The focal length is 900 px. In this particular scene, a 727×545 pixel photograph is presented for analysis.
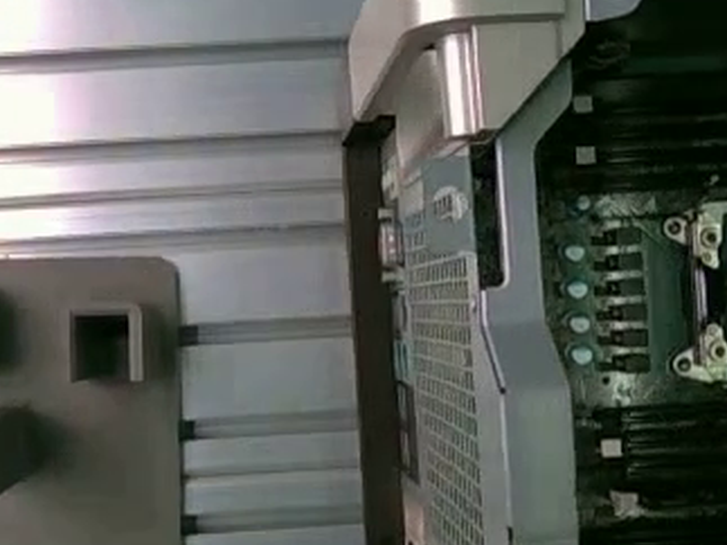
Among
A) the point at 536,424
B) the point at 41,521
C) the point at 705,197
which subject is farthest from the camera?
the point at 705,197

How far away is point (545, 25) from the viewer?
222 millimetres

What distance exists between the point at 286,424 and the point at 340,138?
0.400ft

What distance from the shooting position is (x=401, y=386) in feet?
1.149

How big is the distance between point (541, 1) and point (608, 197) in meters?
0.172

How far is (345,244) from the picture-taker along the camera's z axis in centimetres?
38.2

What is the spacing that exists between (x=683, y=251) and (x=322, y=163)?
0.153 metres

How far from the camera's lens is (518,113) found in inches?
9.17

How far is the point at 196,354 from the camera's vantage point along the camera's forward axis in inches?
14.66

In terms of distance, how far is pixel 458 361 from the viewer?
258 millimetres

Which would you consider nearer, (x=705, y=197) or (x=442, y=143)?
(x=442, y=143)

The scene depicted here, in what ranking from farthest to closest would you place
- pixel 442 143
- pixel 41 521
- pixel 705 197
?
1. pixel 705 197
2. pixel 41 521
3. pixel 442 143

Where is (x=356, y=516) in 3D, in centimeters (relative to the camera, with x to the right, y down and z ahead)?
(-0.3, 10.3, 37.8)

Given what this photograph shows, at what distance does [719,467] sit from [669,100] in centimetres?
15.1

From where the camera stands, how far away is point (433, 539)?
1.009ft

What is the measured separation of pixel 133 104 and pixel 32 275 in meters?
0.084

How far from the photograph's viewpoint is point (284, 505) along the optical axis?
0.374m

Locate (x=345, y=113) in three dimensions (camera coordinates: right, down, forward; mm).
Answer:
(-8, -65, 369)

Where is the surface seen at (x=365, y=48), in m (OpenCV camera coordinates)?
(0.000, -0.072, 0.289)

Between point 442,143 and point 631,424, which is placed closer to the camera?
point 442,143

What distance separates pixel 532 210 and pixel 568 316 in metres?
0.148

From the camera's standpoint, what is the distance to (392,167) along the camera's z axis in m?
0.345
